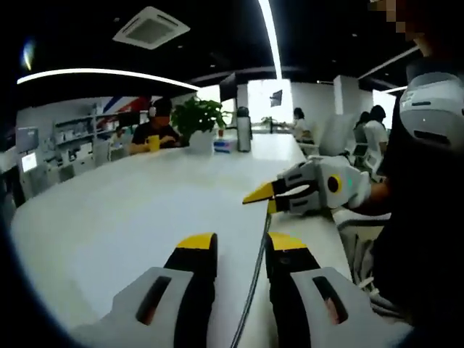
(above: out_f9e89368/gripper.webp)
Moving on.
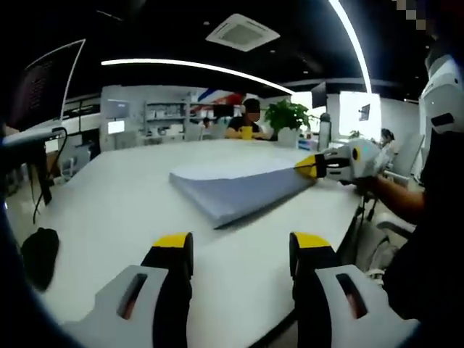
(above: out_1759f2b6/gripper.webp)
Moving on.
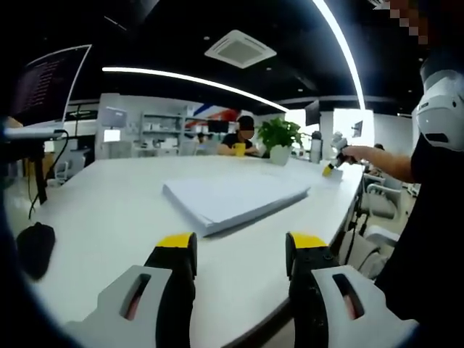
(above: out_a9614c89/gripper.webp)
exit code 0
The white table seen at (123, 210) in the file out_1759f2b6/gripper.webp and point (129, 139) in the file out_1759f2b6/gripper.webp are 8.5 ft apart.
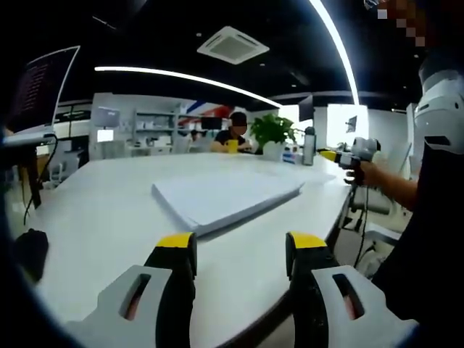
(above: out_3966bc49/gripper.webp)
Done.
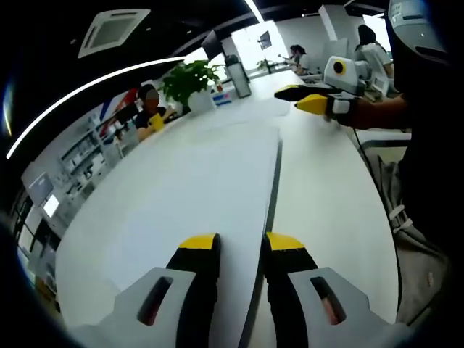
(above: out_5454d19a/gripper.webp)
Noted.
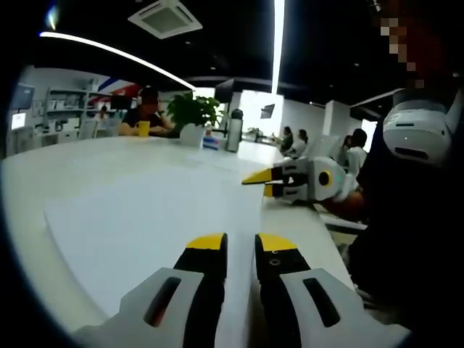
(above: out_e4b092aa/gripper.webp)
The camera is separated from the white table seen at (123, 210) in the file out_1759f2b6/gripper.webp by 0.6 ft.
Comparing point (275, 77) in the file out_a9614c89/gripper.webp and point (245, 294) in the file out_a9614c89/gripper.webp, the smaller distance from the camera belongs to point (245, 294) in the file out_a9614c89/gripper.webp.
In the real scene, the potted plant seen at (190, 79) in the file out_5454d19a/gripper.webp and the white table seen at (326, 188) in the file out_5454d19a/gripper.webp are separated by 2.5 ft, point to point.
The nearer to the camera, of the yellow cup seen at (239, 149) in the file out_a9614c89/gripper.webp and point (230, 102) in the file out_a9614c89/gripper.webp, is the yellow cup seen at (239, 149) in the file out_a9614c89/gripper.webp.
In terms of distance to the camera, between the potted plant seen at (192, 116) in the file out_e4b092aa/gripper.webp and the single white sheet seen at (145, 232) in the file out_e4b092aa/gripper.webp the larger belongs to the potted plant.
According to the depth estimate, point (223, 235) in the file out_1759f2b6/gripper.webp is 0.5 ft from the camera.
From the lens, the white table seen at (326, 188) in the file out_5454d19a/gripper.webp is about 0.5 ft away.
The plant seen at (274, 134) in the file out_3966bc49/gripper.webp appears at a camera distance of 3.1 ft.
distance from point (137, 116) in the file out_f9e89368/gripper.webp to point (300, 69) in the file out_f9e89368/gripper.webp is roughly 16.4 ft
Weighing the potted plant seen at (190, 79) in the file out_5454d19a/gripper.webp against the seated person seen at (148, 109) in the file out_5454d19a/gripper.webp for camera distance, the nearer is the potted plant.
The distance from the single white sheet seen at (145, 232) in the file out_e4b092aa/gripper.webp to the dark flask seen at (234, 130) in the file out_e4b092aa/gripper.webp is 2.4 ft.
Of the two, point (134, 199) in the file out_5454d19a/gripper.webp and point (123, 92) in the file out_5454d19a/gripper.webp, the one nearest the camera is point (134, 199) in the file out_5454d19a/gripper.webp.
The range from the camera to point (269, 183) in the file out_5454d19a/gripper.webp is 0.5 ft.
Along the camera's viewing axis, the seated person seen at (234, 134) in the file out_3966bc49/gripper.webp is 4.9 ft out.
